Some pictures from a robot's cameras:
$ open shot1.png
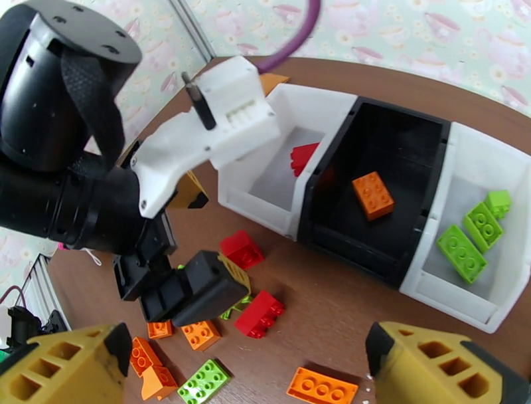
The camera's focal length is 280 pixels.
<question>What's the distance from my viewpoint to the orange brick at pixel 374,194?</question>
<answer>29.0 cm.</answer>
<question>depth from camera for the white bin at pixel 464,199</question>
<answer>25.7 cm.</answer>
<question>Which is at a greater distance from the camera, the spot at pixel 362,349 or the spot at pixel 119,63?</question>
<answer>The spot at pixel 362,349.</answer>
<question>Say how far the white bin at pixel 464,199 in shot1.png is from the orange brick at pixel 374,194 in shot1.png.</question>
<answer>12.3 cm.</answer>
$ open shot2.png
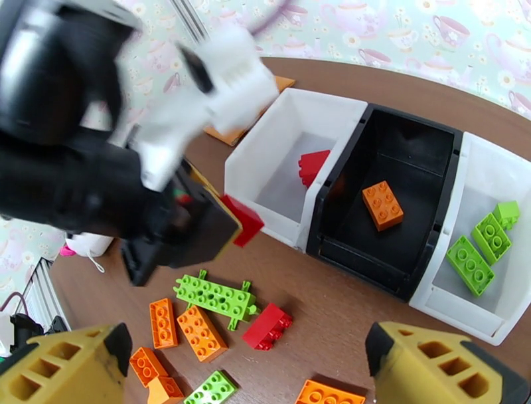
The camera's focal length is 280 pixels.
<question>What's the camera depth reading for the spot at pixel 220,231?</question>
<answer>18.4 cm.</answer>
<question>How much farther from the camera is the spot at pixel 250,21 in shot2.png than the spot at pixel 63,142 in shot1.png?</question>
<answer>44.7 cm.</answer>
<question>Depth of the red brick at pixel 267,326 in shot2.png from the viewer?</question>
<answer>25.5 cm.</answer>
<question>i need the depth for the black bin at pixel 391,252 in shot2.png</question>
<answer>27.1 cm.</answer>
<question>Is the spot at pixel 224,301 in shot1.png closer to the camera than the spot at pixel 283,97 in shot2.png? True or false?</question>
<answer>True.</answer>
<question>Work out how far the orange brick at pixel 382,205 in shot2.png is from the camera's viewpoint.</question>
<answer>28.1 cm.</answer>
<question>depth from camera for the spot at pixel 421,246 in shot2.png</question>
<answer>25.5 cm.</answer>
